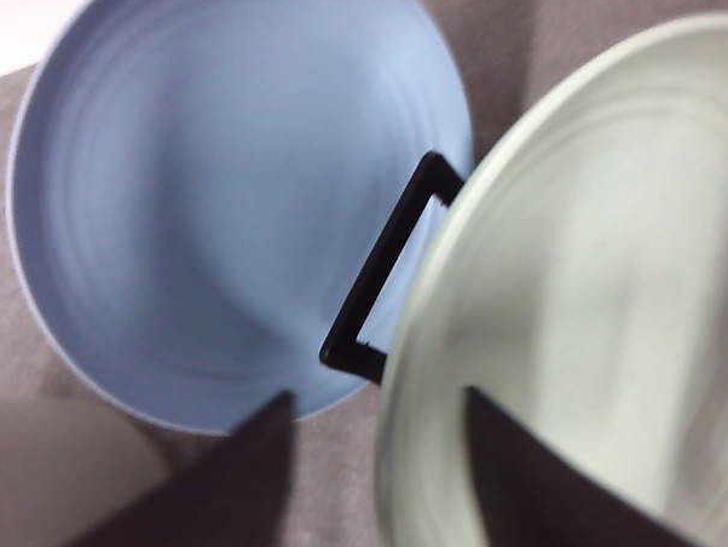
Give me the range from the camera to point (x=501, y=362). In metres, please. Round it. About 0.14 metres.
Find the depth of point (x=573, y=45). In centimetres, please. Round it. About 30 centimetres.
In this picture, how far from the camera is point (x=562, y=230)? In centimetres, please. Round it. I'd say 14 centimetres.
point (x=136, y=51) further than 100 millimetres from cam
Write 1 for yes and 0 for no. 1
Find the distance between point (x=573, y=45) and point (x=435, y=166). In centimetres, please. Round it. It's about 13 centimetres.
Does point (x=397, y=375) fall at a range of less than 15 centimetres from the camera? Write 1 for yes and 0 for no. 1
